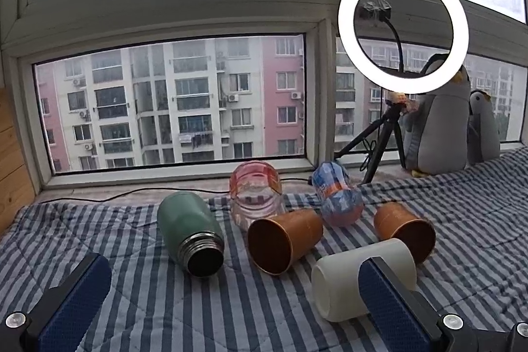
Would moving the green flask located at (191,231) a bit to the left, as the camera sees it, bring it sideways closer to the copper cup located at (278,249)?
no
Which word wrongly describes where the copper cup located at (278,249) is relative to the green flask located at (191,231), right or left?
left
